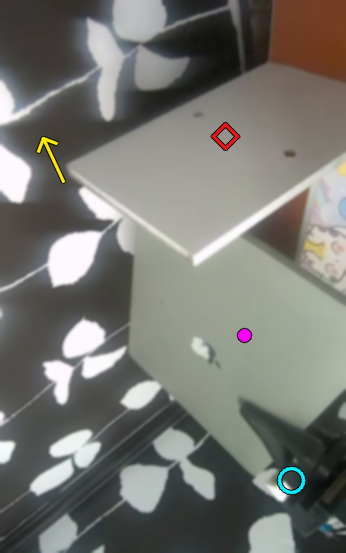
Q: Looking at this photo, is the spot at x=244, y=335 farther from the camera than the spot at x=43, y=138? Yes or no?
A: no
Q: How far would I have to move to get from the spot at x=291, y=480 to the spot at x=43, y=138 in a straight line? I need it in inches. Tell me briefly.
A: About 17.3 in, straight-line.
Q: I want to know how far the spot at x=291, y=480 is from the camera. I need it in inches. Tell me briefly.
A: Looks like 13.9 in.
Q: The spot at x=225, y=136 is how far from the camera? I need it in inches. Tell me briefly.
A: 12.8 in from the camera.
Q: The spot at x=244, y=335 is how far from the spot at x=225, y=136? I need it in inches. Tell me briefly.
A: My estimate is 6.5 in.
